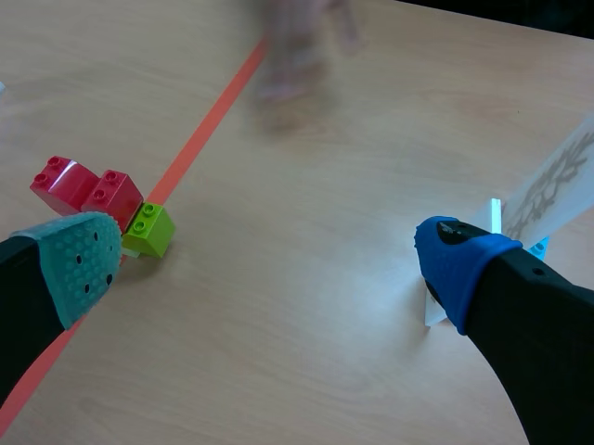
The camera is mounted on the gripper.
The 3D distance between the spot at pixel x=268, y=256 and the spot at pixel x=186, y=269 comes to 3.0 inches.
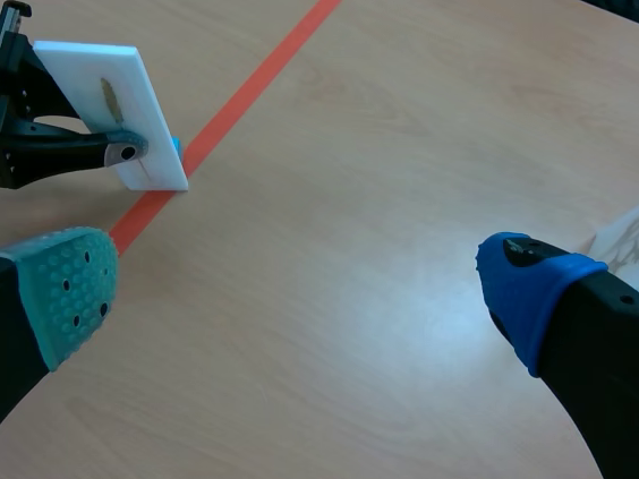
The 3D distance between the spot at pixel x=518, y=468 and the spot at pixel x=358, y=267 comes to 7.0 inches.
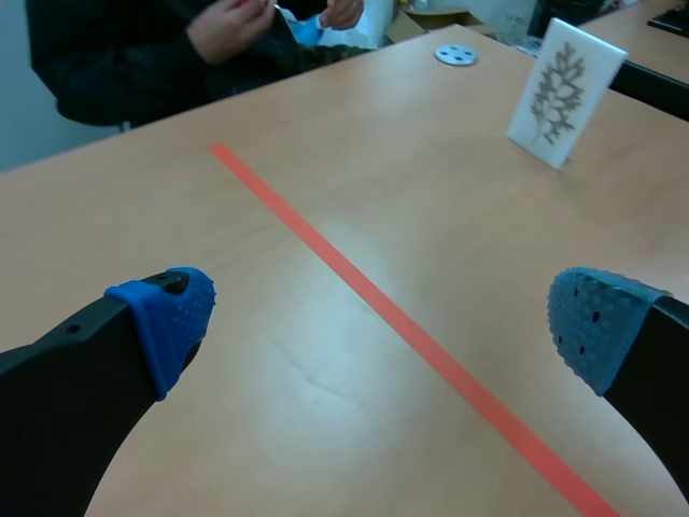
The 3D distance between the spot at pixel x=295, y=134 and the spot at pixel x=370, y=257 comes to 8.8 inches.
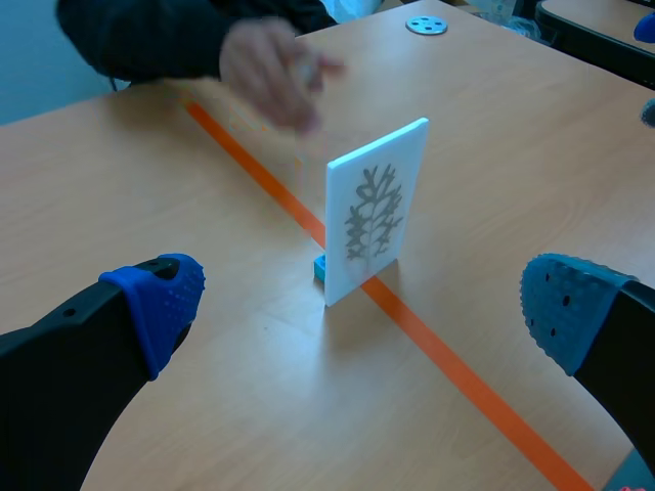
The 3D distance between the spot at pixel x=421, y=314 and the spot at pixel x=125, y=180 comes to 13.5 inches.
